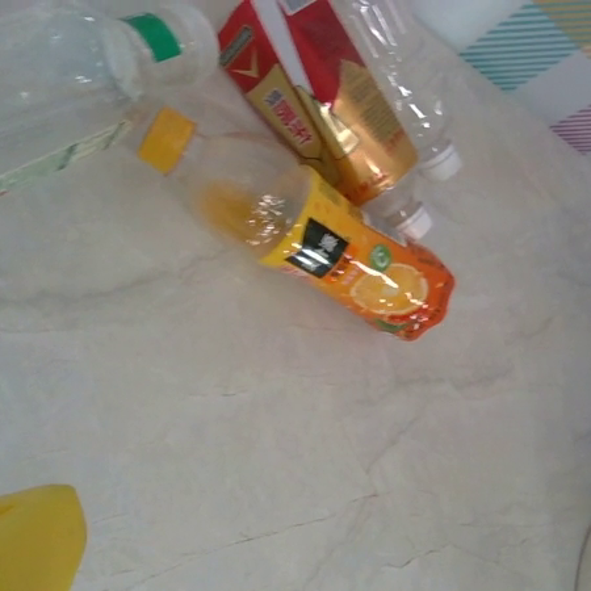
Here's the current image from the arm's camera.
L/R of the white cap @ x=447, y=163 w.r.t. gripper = right
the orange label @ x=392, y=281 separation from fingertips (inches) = 9.0
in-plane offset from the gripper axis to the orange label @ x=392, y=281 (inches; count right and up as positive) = [1.3, -1.8]
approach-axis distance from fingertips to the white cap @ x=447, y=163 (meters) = 0.356
